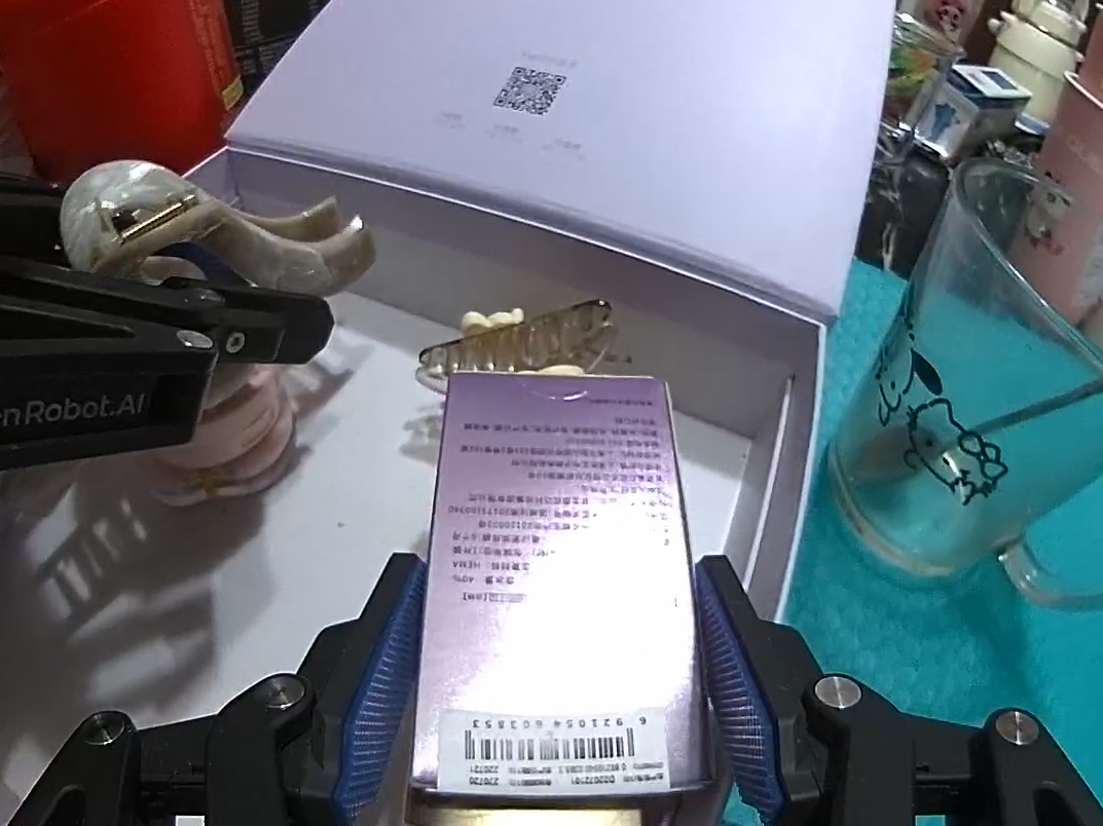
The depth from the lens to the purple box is 9.9 cm.
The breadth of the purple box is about 4.7 cm.
